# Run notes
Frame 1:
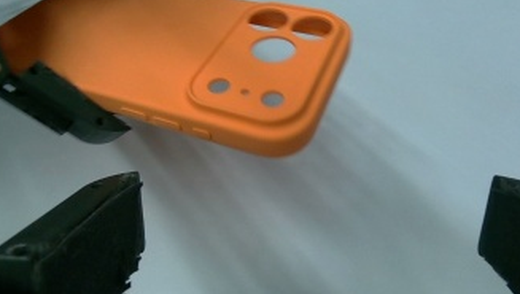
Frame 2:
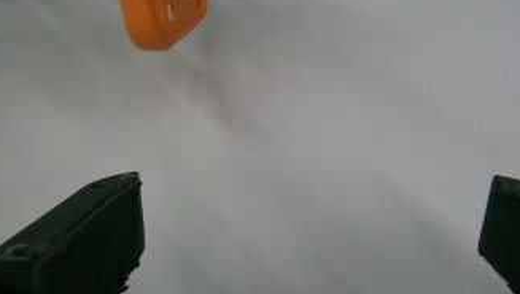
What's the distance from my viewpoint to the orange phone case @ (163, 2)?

12.4 cm

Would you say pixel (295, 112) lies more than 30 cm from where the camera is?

no

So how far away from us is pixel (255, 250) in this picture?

13.8 cm

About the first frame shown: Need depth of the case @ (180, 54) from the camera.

14.3 cm

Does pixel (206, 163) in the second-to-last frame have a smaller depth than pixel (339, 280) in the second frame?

no

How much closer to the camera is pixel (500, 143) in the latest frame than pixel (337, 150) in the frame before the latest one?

4.8 cm

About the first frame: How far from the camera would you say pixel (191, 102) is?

12.5 cm

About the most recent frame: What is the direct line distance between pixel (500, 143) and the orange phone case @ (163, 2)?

16.7 cm

